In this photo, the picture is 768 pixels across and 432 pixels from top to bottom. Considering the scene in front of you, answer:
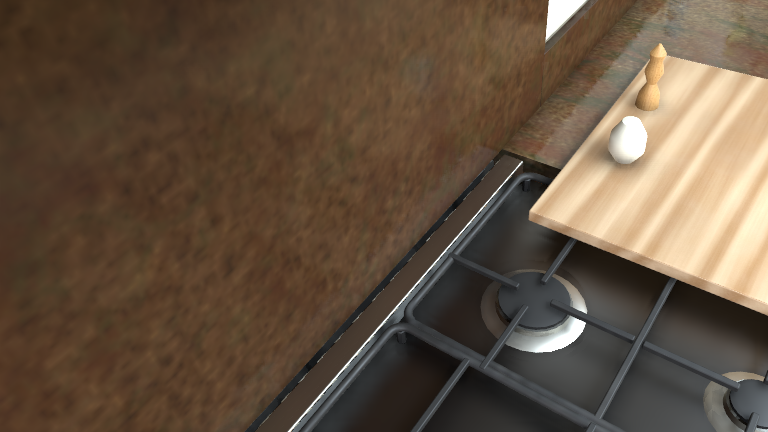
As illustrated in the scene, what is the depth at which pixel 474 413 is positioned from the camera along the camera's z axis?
725 millimetres

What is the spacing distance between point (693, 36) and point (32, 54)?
3.728 feet

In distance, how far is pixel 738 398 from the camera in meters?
0.685

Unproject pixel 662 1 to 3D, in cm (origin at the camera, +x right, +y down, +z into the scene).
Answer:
(55.1, -42.4, 128.2)

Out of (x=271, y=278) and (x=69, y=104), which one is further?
(x=271, y=278)

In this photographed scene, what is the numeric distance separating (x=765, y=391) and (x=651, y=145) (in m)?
0.385

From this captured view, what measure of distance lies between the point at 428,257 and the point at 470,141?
173mm

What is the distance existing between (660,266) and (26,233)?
0.682 metres

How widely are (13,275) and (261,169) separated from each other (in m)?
0.215

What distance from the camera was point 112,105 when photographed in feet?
1.392

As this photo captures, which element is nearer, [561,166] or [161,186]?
[161,186]

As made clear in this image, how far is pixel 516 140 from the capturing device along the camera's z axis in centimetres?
101.2

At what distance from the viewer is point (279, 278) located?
64.7 cm

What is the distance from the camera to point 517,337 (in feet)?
2.578

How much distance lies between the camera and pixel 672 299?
0.810 m

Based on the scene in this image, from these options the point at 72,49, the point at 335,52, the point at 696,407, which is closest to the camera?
the point at 72,49

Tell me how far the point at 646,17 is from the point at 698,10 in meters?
0.101

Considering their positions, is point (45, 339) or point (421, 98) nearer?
point (45, 339)

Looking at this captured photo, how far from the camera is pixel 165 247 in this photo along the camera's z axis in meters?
0.508

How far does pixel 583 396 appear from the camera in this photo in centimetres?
72.7

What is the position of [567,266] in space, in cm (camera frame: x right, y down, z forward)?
(24.5, 6.7, 86.4)

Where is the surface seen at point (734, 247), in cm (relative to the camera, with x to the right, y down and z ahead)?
(42.8, 3.8, 79.1)

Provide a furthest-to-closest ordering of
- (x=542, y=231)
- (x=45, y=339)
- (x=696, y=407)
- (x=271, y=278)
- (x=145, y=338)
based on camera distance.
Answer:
(x=542, y=231), (x=696, y=407), (x=271, y=278), (x=145, y=338), (x=45, y=339)
